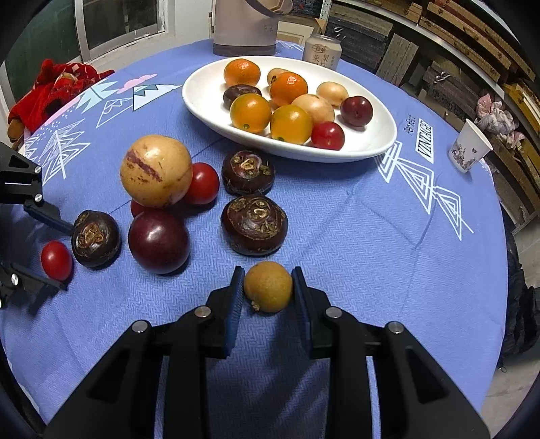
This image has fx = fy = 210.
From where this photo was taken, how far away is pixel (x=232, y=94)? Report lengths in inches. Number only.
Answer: 7.4
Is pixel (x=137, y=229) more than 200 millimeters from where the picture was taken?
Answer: No.
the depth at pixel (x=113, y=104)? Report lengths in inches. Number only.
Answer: 9.0
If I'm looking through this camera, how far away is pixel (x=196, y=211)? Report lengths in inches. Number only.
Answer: 5.8
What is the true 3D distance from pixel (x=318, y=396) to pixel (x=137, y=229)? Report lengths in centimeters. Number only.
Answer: 14.7
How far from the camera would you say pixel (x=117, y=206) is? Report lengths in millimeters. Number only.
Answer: 142
